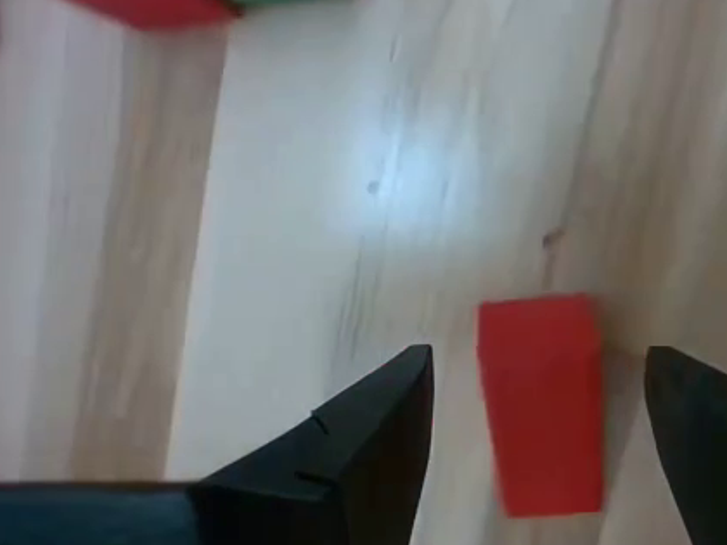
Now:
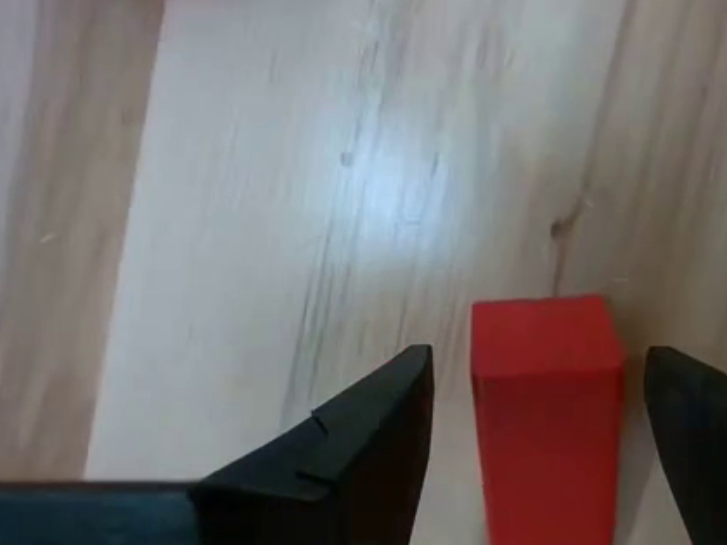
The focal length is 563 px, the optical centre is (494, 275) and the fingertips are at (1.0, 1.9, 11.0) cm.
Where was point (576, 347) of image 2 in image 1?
[563, 338]
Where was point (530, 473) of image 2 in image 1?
[529, 438]
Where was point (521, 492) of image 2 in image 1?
[522, 453]
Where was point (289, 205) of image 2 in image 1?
[330, 225]
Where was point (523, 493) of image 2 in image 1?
[524, 455]
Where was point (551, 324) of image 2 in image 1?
[543, 318]
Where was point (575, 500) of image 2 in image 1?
[566, 459]
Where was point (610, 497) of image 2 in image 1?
[595, 455]
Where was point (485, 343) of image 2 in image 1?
[489, 335]
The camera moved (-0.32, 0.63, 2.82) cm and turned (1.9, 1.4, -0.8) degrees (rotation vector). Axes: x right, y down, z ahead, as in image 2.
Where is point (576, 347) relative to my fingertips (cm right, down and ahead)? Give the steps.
In image 1: (563, 338)
Lens distortion: small
Without the rotation = (563, 338) rotated by (-1.9, -1.4, 0.8) degrees = (548, 358)
Shift in x = 548 - 576 = -28 px
Pixels from centre = 548 - 494 = 54 px
Depth = (focal length × move right - pixels from centre × move ahead) / shift = (563 × (-0.32) - 54 × 2.82) / (-28) = (-180.16 - 152.28) / (-28) = -332.44 / (-28) = 11.9 cm
Right of the camera = (x - centre x) × depth / focal length = (576 - 494) × 11.9 / 563 = 1.7 cm
Down from the camera = (y - centre y) × depth / focal length = (347 - 275) × 11.9 / 563 = 1.5 cm
Offset = (right, down, depth) - fingertips = (1.7, 1.5, 11.9) - (1.0, 1.9, 11.0) = (0.7, -0.4, 0.9) cm
Between the fingers? maybe
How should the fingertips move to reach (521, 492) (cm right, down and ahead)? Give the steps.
In image 1: (522, 453)
Lens distortion: small
Without the rotation = (522, 453) rotated by (-1.9, -1.4, 0.8) degrees = (506, 474)
Shift in y = 474 - 492 = -18 px
Pixels from centre = 474 - 275 = 199 px
Depth = (focal length × move down - pixels from centre × move ahead) / shift = (563 × 0.63 - 199 × 2.82) / (-18) = (354.69 - 561.18) / (-18) = -206.49 / (-18) = 11.5 cm
Right of the camera = (x - centre x) × depth / focal length = (521 - 494) × 11.5 / 563 = 0.6 cm
Down from the camera = (y - centre y) × depth / focal length = (492 - 275) × 11.5 / 563 = 4.4 cm
Offset = (right, down, depth) - fingertips = (0.6, 4.4, 11.5) - (1.0, 1.9, 11.0) = (-0.4, 2.5, 0.5) cm
Between the fingers? no
